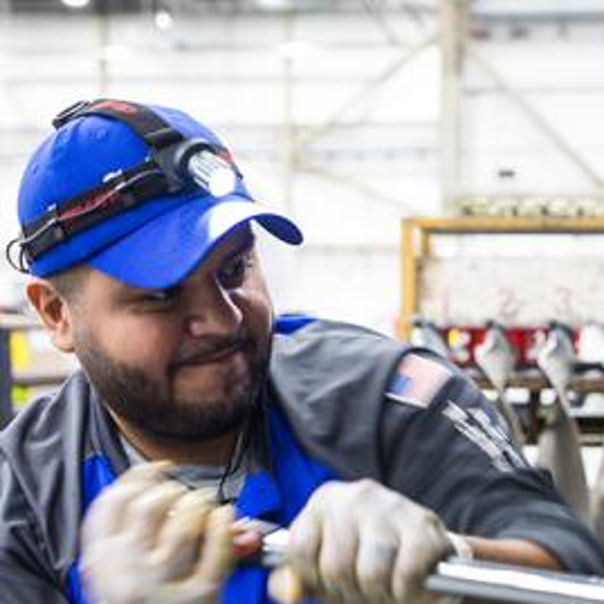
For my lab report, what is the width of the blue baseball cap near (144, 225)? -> approximately 16 cm
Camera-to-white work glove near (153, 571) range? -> approximately 119 cm
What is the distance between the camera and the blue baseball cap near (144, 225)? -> approximately 143 cm
